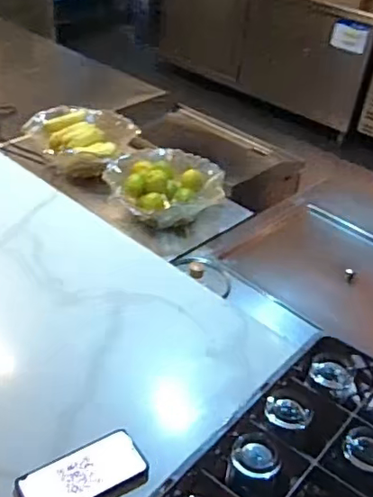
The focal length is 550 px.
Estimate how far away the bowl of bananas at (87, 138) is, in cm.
150.2
